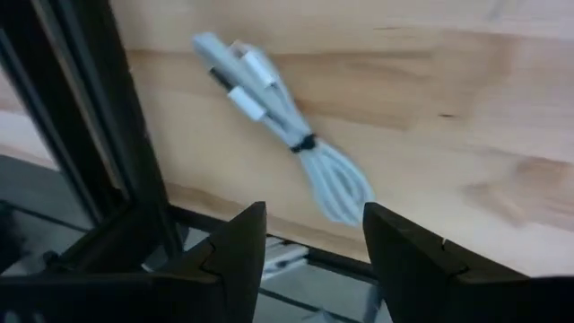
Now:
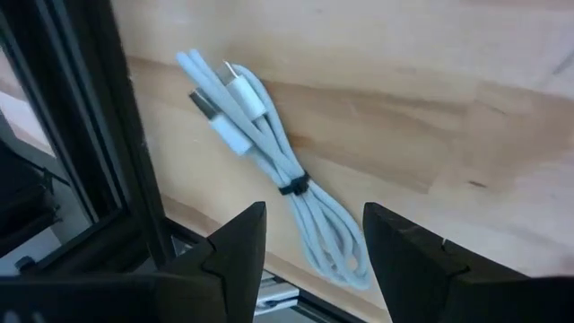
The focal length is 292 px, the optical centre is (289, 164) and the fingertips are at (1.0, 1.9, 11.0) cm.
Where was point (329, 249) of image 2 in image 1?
[341, 197]
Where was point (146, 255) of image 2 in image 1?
[156, 244]
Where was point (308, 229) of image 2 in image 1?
[319, 180]
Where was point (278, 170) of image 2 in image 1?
[288, 132]
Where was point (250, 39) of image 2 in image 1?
[249, 20]
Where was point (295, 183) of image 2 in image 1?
[304, 141]
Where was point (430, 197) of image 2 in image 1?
[410, 133]
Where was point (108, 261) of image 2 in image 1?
[123, 251]
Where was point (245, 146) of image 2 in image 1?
[260, 113]
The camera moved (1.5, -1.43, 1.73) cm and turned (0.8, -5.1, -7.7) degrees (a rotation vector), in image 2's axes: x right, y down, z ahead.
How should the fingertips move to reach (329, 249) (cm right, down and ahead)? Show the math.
In image 1: (341, 197)
Lens distortion: small
Corrected for the turn = (341, 197) rotated by (-0.8, 5.1, 7.7) degrees = (363, 210)
Shift in y = 210 - 249 = -39 px
Pixels from centre = 210 - 164 = 46 px
Depth = (focal length * move down - pixels from centre * move ahead) / shift = (292 * (-1.43) - 46 * 1.73) / (-39) = (-417.56 - 79.58) / (-39) = -497.14 / (-39) = 12.7 cm
Right of the camera = (x - centre x) * depth / focal length = (329 - 289) * 12.7 / 292 = 1.7 cm
Down from the camera = (y - centre y) * depth / focal length = (249 - 164) * 12.7 / 292 = 3.7 cm
Offset = (right, down, depth) - fingertips = (1.7, 3.7, 12.7) - (1.0, 1.9, 11.0) = (0.7, 1.8, 1.7) cm
Would closing now pinch that exact spot? no
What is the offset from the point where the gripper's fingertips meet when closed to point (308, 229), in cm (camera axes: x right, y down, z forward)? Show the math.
In image 1: (319, 180)
Lens distortion: small
Corrected for the turn = (319, 180) rotated by (-0.8, 5.1, 7.7) degrees = (343, 190)
Shift in y = 190 - 229 = -39 px
Pixels from centre = 190 - 164 = 26 px
Depth = (focal length * move down - pixels from centre * move ahead) / shift = (292 * (-1.43) - 26 * 1.73) / (-39) = (-417.56 - 44.98) / (-39) = -462.54 / (-39) = 11.9 cm
Right of the camera = (x - centre x) * depth / focal length = (308 - 289) * 11.9 / 292 = 0.8 cm
Down from the camera = (y - centre y) * depth / focal length = (229 - 164) * 11.9 / 292 = 2.6 cm
Offset = (right, down, depth) - fingertips = (0.8, 2.6, 11.9) - (1.0, 1.9, 11.0) = (-0.2, 0.7, 0.9) cm
Would closing now pinch that exact spot? maybe
